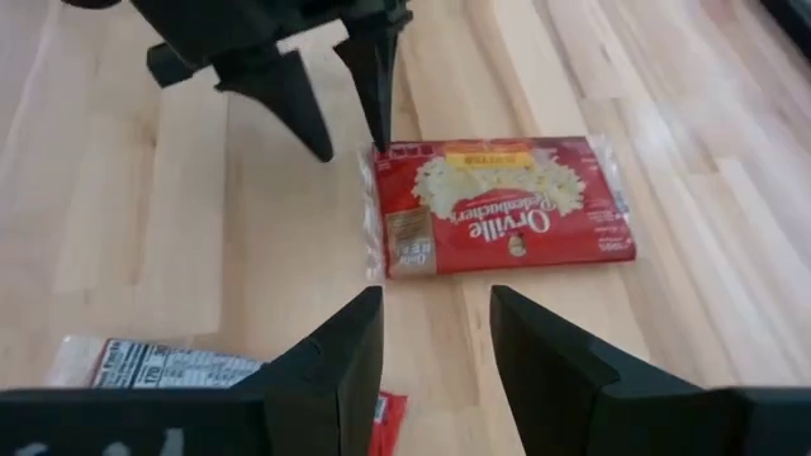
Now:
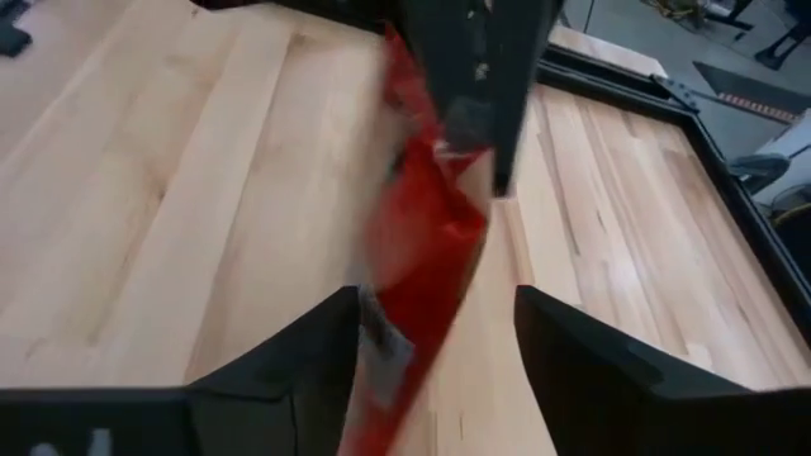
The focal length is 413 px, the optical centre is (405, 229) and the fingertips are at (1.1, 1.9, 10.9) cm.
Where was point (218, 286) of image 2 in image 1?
[229, 213]
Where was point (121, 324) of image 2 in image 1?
[153, 264]
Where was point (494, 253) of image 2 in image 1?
[488, 105]
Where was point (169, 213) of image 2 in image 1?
[166, 159]
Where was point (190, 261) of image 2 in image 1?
[197, 196]
